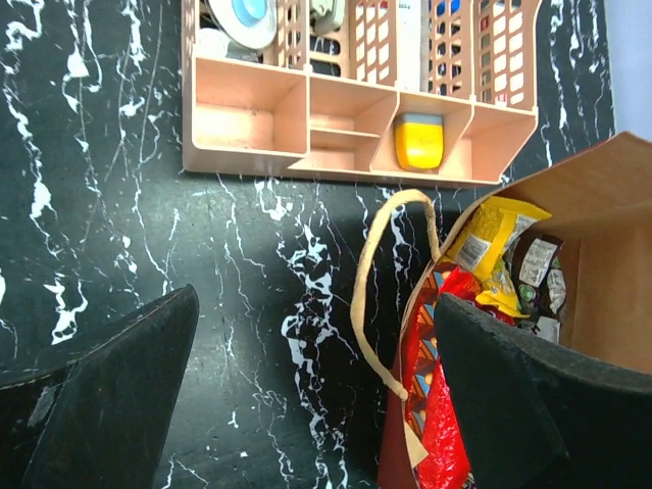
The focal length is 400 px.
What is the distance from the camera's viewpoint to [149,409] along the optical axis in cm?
10.8

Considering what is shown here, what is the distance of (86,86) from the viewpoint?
31.4cm

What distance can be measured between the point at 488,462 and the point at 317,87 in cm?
28.3

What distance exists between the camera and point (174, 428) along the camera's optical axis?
33.8 cm

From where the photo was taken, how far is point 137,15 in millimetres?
330

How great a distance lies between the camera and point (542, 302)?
369 mm

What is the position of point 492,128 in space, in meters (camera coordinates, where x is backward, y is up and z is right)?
(-0.437, 0.126, 0.181)

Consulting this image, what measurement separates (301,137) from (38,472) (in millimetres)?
269

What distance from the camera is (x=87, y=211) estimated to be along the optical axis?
313mm

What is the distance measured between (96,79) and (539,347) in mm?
361

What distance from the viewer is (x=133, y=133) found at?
32.7cm

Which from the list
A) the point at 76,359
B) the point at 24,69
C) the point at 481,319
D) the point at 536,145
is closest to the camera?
the point at 76,359

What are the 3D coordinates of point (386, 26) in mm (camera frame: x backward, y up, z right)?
(-382, 208, 57)

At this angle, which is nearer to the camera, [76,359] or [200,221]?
[76,359]

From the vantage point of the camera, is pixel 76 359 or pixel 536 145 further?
pixel 536 145

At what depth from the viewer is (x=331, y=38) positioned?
396 mm

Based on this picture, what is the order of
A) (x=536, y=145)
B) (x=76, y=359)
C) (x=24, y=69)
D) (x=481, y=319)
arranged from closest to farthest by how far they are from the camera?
(x=76, y=359) → (x=481, y=319) → (x=24, y=69) → (x=536, y=145)

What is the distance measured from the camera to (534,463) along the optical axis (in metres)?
0.080

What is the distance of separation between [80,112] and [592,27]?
65.5cm

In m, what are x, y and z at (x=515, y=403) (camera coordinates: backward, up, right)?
(-0.087, -0.035, 0.041)

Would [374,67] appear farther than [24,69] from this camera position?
Yes

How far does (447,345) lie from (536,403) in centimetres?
5.4

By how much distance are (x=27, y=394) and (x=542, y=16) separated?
2.147 ft
